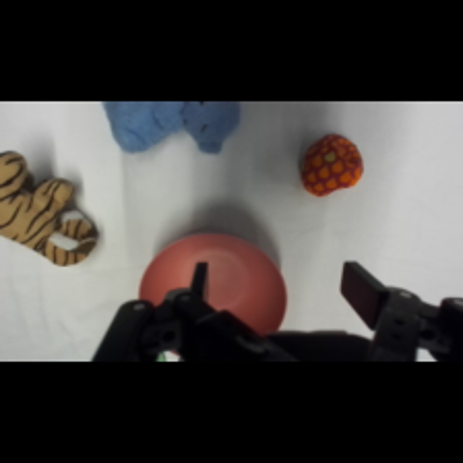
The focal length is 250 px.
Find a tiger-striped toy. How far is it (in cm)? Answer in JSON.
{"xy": [36, 220], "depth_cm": 26.8}
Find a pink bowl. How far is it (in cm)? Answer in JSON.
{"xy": [242, 282], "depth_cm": 34.3}
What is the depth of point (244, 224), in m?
0.328
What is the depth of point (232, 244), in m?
0.316
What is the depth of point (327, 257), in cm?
34.2
